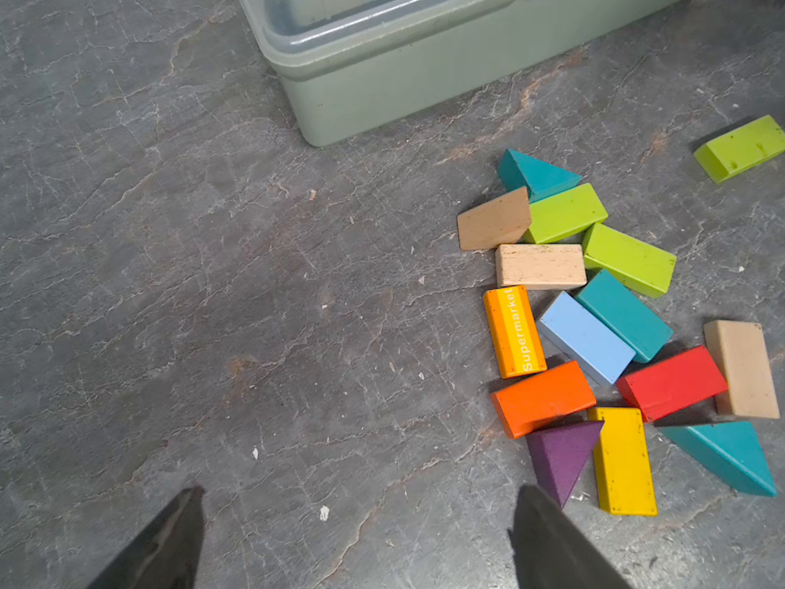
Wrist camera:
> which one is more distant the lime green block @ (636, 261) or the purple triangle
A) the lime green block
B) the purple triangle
A) the lime green block
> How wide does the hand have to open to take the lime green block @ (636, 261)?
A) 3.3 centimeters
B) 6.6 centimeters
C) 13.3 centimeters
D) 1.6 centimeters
A) 3.3 centimeters
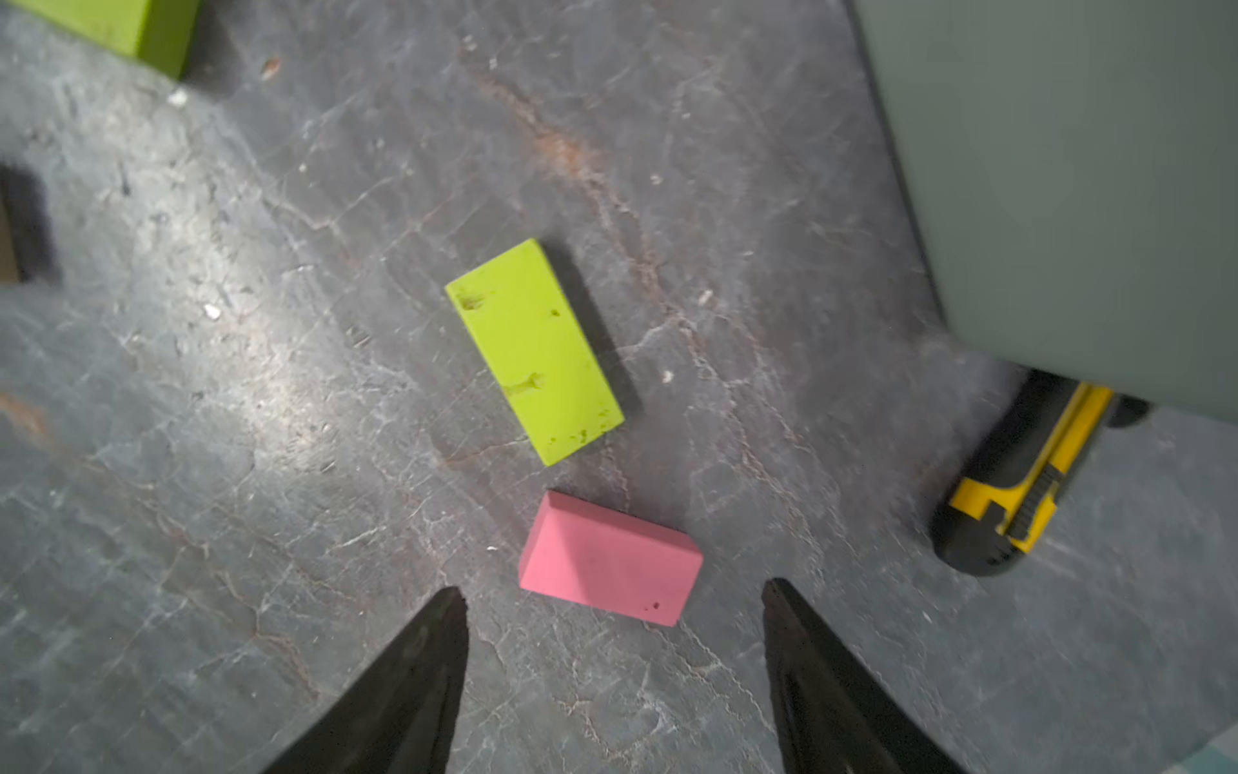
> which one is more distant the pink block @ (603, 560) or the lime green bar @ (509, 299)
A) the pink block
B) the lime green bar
A) the pink block
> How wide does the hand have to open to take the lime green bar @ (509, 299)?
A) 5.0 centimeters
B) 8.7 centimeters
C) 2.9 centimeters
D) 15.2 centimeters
C) 2.9 centimeters
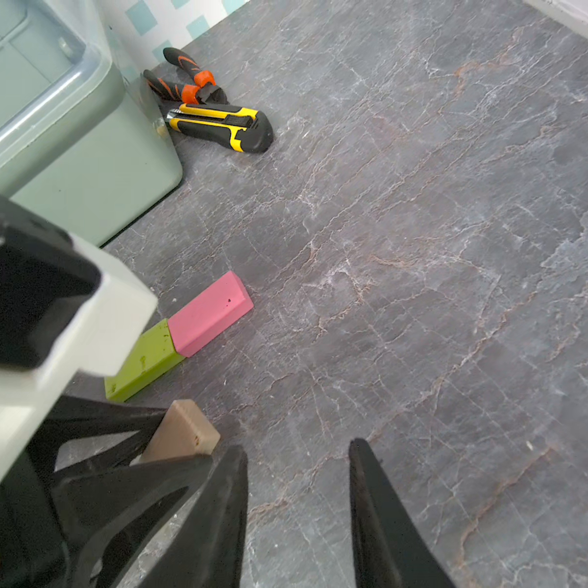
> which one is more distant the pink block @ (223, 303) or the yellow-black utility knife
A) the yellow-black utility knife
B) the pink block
A) the yellow-black utility knife
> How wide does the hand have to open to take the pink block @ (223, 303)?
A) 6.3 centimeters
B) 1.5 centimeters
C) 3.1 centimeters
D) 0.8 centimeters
C) 3.1 centimeters
